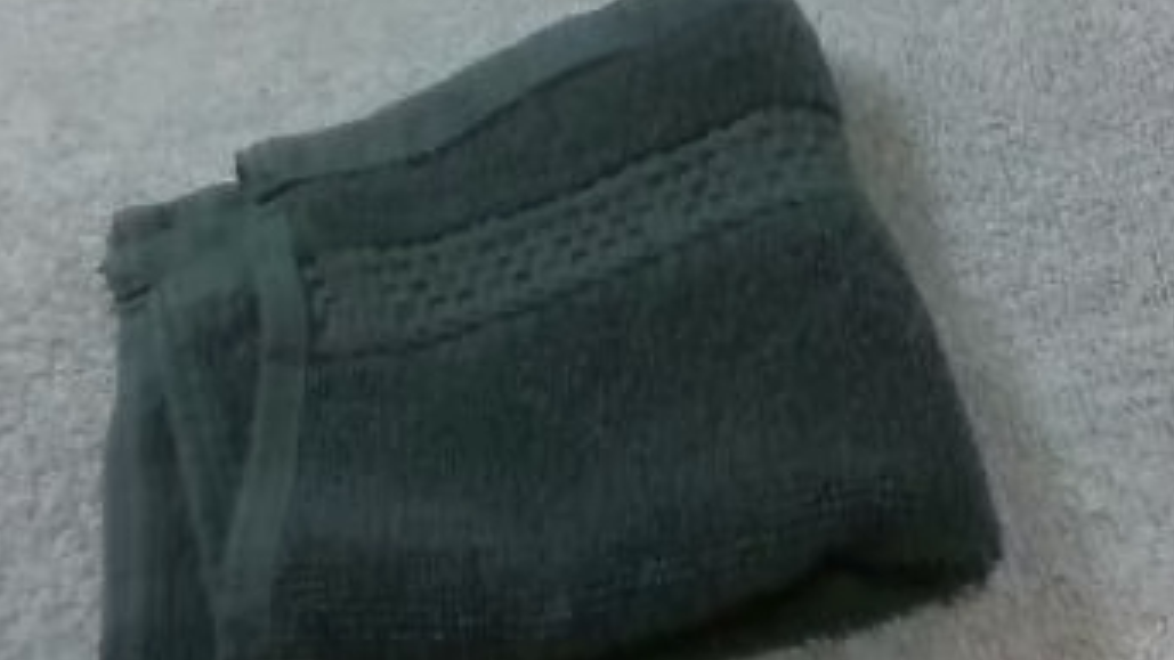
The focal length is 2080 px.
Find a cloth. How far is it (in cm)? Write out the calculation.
Pixel: (535, 374)
Opposite edges: (107, 486), (899, 256)
Apparent size = sqrt((899 - 107)^2 + (486 - 256)^2) = 825 px
Physical size: about 14.3 cm
Distance = focal length * physical size / apparent size = 2080 * 14.3 / 825 = 36.1 cm
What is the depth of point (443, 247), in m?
0.375
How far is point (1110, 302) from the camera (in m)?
0.385
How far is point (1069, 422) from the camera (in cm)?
37.0
